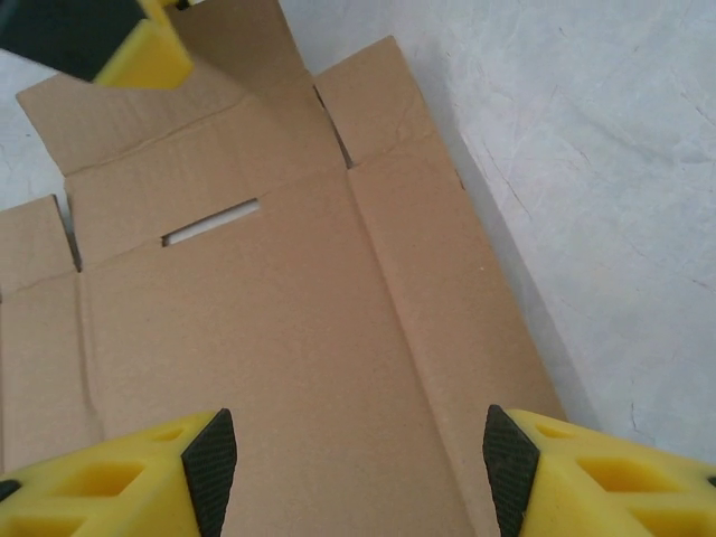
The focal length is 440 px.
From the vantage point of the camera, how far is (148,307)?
232mm

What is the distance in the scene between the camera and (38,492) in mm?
61

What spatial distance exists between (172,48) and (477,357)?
17.9cm

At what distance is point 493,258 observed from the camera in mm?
200

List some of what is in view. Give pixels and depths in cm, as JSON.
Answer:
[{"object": "cardboard", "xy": [280, 336], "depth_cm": 21.1}]

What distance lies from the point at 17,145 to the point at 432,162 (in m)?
0.271

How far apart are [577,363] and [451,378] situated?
5.2 cm

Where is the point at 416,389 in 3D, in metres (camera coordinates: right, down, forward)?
(0.028, 0.052, 0.191)

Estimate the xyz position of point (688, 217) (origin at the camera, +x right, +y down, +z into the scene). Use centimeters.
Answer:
(14.4, -2.2, 18.7)

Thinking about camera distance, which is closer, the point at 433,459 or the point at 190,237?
the point at 433,459

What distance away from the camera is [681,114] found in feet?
0.655

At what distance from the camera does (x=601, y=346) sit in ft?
0.591

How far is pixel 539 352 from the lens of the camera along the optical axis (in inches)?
7.27

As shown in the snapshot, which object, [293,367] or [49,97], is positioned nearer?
[293,367]

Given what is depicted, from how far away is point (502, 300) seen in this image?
7.63 inches

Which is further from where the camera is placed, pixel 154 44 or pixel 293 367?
pixel 293 367

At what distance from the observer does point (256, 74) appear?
0.242 meters

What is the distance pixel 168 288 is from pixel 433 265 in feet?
0.455
